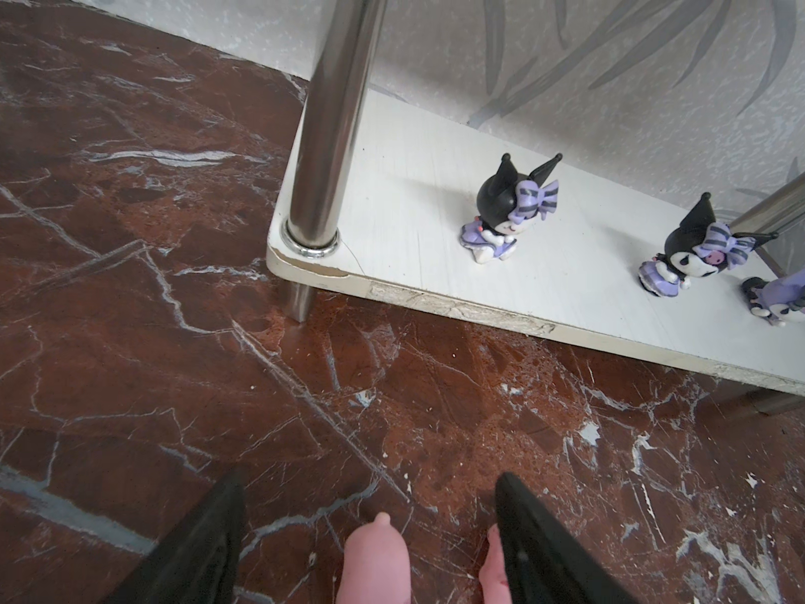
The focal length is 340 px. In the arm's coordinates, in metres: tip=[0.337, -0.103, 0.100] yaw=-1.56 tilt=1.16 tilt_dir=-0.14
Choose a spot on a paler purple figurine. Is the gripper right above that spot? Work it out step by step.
Paler purple figurine: at (514, 196)
Going straight down, the gripper lands at: (309, 536)
Gap right in the image ≈ 0.071 m
Gap up in the image ≈ 0.129 m
Image right, in the arm's axes = (cos(yaw), sin(yaw)) = (cos(-1.56), sin(-1.56)) = (0.011, -1.000)
Image up, in the arm's axes = (-sin(yaw), cos(yaw)) = (1.000, 0.011)
Move = gap right * image right + gap up * image up = 0.071 * (0.011, -1.000) + 0.129 * (1.000, 0.011) = (0.130, -0.070) m
New position = tip + move = (0.337, -0.103) + (0.130, -0.070) = (0.467, -0.173) m
Length of the move = sqrt(0.130^2 + (-0.070)^2) = 0.148 m
Lined up (within 0.02 m)? 0.148 >= 0.02, so no
